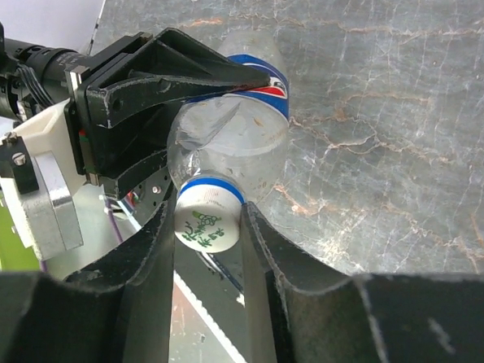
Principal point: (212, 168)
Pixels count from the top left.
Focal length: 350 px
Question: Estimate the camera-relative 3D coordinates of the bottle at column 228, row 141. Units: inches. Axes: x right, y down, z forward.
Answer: 0.3, -0.6, 7.2

